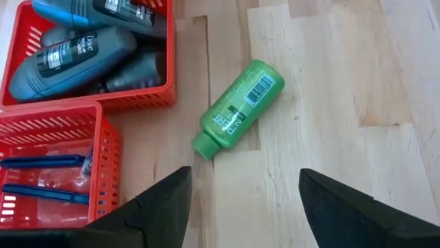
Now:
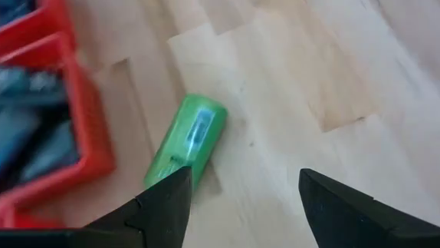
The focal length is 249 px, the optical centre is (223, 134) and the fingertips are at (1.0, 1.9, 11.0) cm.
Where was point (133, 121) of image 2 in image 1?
[200, 69]
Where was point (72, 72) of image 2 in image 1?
[170, 13]
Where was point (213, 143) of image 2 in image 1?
[265, 107]
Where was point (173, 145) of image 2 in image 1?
[235, 96]
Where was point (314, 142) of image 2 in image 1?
[349, 132]
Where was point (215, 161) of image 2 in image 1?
[262, 121]
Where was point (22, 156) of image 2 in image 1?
[114, 69]
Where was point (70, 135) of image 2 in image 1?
[155, 64]
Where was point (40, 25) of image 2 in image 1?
out of view
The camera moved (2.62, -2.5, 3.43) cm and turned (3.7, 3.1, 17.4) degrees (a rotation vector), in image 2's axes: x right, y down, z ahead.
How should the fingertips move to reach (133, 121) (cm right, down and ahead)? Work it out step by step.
Match in image 1: (200, 69)
Lens distortion: small
Without the rotation = (200, 69) rotated by (-3.7, -3.1, -17.4) degrees = (171, 97)
Disparity in x = 171 − 133 = 38 px
Pixels from centre = 171 − 223 = -52 px
Depth = (focal length × move right − pixels from centre × move ahead) ÷ disparity = (249 × 2.62 − (-52) × 3.43) ÷ 38 = (652.38 − (-178.36)) ÷ 38 = 830.74 ÷ 38 = 21.9 cm
Right of the camera = (x − centre x) × depth ÷ focal length = (133 − 223) × 21.9 ÷ 249 = -7.9 cm
Down from the camera = (y − centre y) × depth ÷ focal length = (121 − 134) × 21.9 ÷ 249 = -1.1 cm
From the fingertips = (right, down, depth) − fingertips = (-7.9, -1.1, 21.9) − (1.0, 1.9, 11.0) = (-8.9, -3.0, 10.9) cm
Between the fingers? no
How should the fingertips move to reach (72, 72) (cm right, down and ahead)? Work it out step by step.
Match in image 1: (170, 13)
Lens distortion: small
Without the rotation = (170, 13) rotated by (-3.7, -3.1, -17.4) degrees = (126, 53)
Disparity in x = 126 − 72 = 54 px
Pixels from centre = 126 − 223 = -97 px
Depth = (focal length × move right − pixels from centre × move ahead) ÷ disparity = (249 × 2.62 − (-97) × 3.43) ÷ 54 = (652.38 − (-332.71)) ÷ 54 = 985.09 ÷ 54 = 18.2 cm
Right of the camera ≈ -11.2 cm
Down from the camera ≈ -4.5 cm
From the fingertips = (right, down, depth) − fingertips = (-11.2, -4.5, 18.2) − (1.0, 1.9, 11.0) = (-12.2, -6.4, 7.2) cm
Between the fingers? no
